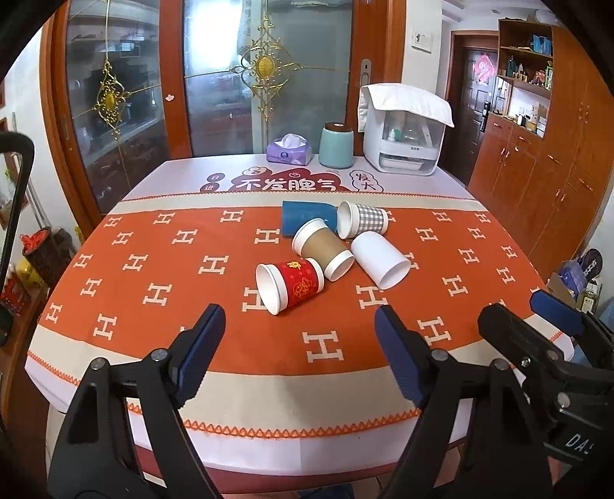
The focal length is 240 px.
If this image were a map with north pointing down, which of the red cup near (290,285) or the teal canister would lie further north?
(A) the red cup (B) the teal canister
(A)
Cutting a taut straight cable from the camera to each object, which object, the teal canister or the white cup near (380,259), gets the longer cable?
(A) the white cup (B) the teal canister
(B)
